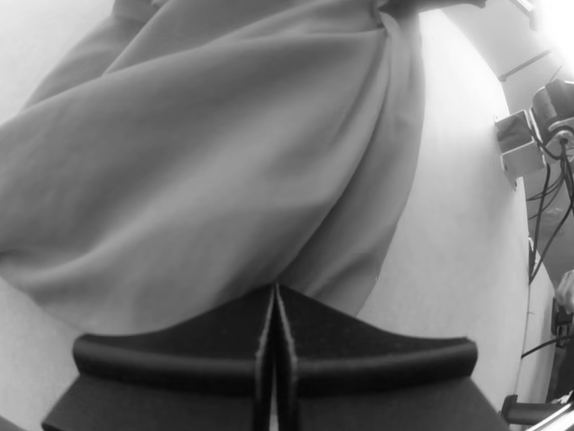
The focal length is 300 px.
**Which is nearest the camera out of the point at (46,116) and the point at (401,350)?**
the point at (401,350)

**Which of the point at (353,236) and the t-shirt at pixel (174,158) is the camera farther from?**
the point at (353,236)

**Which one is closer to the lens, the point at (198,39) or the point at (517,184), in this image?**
the point at (198,39)

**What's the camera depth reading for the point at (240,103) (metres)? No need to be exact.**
0.10 m

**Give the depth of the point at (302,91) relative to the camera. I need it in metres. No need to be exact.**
0.11 m

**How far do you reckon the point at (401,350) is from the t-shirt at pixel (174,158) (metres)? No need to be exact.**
0.08 m

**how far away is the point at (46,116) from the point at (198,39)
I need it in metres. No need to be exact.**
0.07 m

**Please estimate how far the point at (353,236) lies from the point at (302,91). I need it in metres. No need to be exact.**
0.06 m

